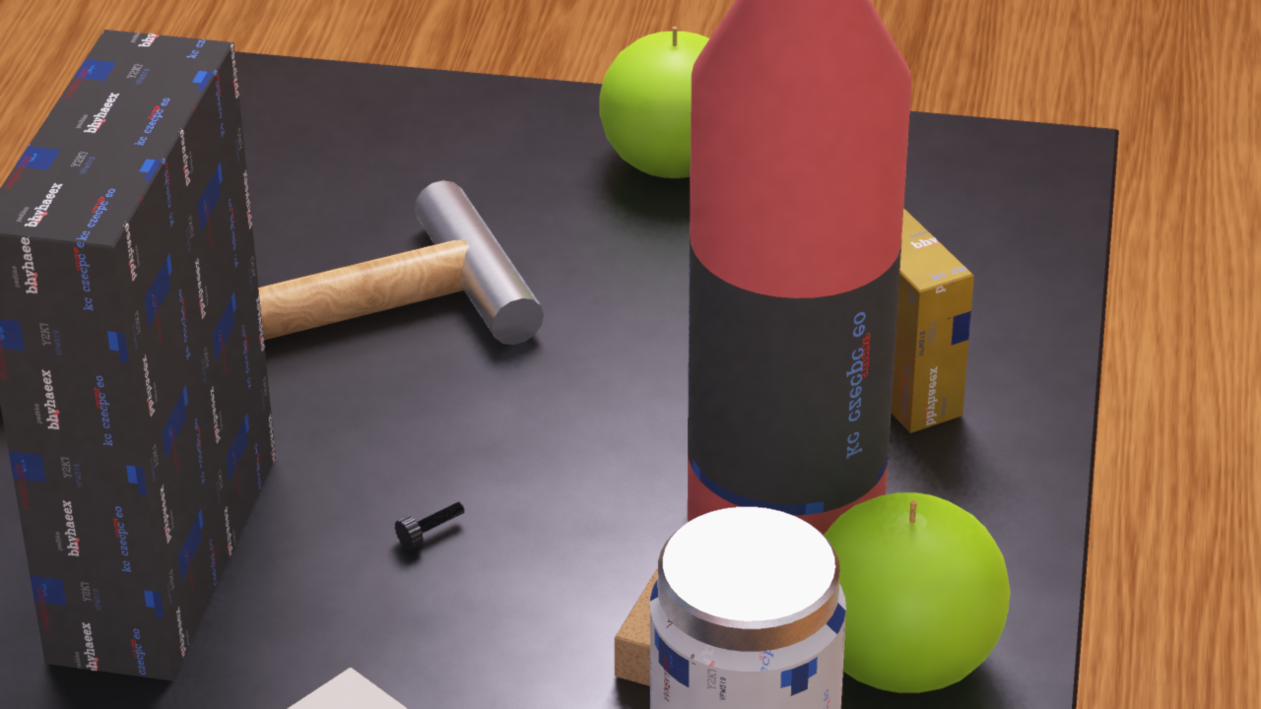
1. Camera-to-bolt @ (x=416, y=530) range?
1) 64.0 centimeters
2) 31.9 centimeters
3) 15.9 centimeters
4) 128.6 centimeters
4)
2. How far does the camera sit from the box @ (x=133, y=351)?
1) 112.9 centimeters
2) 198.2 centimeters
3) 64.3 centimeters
1)
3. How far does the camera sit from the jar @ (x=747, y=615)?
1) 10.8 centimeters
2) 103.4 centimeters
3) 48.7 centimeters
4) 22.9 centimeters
2)
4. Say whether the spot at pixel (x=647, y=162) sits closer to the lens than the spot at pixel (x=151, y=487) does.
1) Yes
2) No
2)
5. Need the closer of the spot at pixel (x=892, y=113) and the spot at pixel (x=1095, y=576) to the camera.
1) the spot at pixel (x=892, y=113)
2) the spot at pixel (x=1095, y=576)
1)
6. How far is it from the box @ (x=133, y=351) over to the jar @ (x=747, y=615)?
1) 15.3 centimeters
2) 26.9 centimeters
2)
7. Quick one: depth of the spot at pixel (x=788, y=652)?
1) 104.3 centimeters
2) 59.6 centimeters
1)
